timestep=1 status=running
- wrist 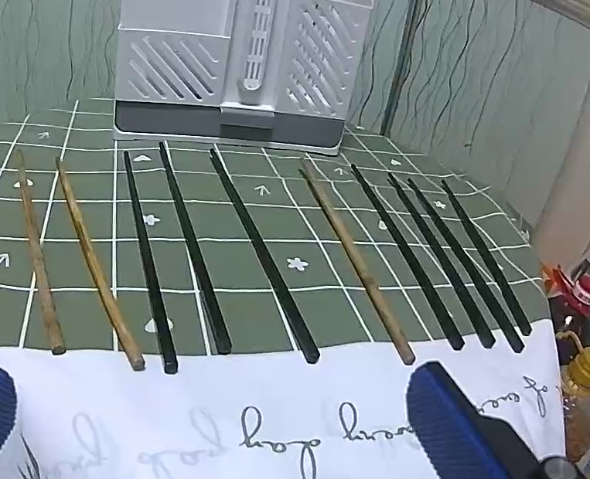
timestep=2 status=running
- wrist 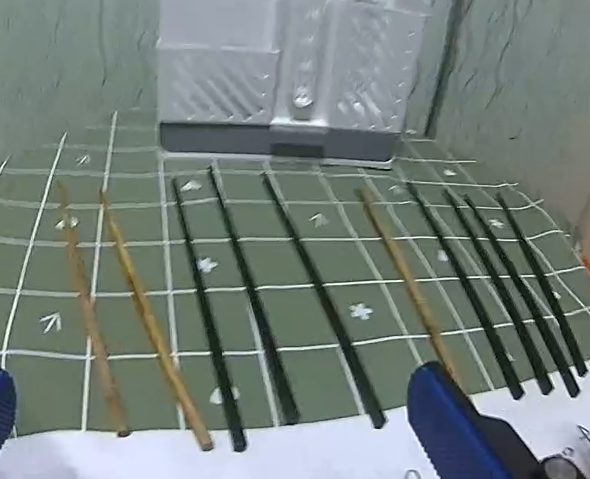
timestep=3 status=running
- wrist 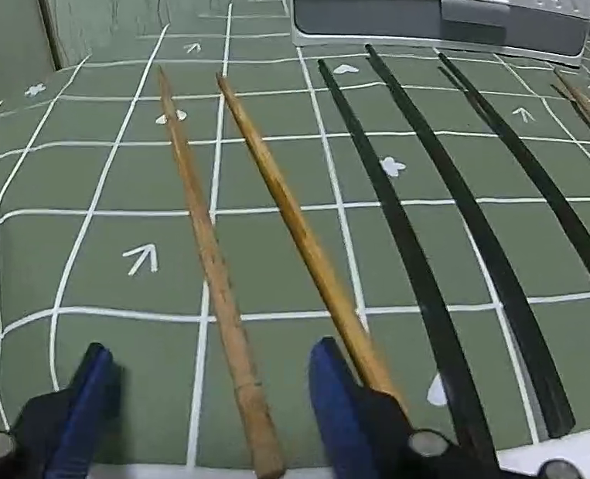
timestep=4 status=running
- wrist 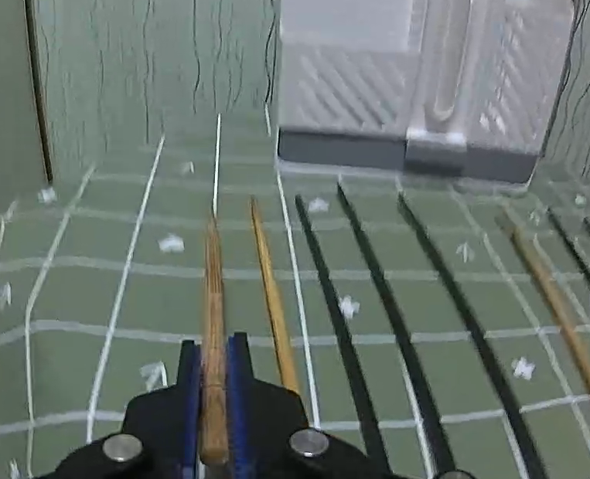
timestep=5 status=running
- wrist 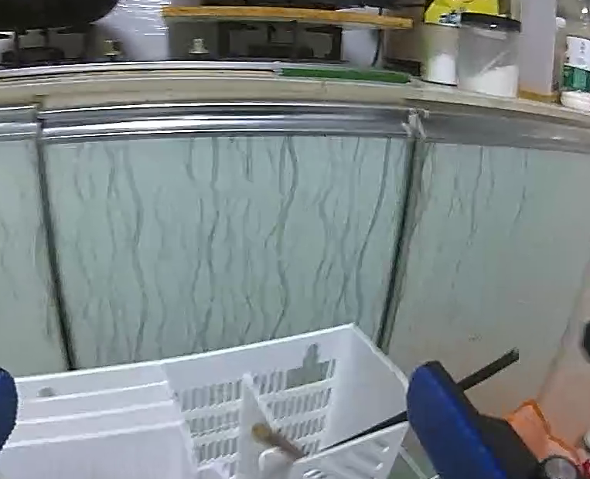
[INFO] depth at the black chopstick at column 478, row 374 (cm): 24.3
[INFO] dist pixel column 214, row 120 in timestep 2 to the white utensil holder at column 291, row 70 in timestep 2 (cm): 8.3
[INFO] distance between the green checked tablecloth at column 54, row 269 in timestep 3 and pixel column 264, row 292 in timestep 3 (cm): 7.4
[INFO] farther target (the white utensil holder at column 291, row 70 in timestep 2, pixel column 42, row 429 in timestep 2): white utensil holder at column 291, row 70 in timestep 2
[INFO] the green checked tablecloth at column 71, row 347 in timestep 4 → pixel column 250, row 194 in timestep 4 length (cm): 17.9
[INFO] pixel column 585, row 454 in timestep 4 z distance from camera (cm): 19.1
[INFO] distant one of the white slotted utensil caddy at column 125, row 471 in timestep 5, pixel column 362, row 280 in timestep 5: pixel column 362, row 280 in timestep 5
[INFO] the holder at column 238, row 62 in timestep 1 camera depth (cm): 42.9
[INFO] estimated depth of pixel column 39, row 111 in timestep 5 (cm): 45.9
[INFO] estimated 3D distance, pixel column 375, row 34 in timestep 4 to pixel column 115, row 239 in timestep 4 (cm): 23.5
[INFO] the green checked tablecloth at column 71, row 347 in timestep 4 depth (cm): 20.5
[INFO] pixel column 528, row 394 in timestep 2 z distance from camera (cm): 27.5
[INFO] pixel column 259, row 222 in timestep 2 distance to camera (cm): 36.3
